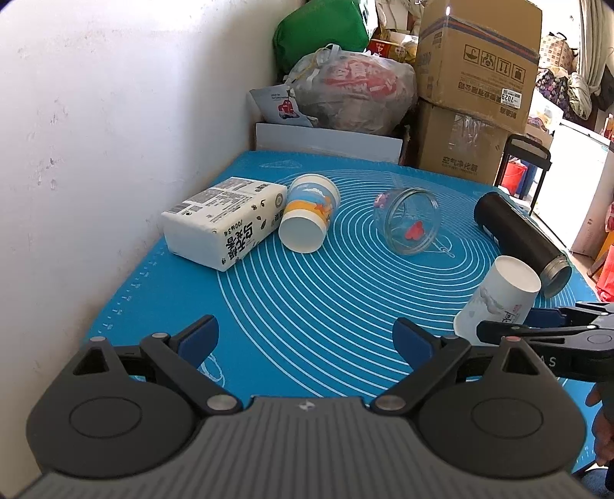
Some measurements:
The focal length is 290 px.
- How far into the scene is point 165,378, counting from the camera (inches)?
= 2.7
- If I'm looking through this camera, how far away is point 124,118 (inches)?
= 9.2
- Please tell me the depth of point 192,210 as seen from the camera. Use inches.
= 10.7
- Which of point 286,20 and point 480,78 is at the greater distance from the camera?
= point 286,20
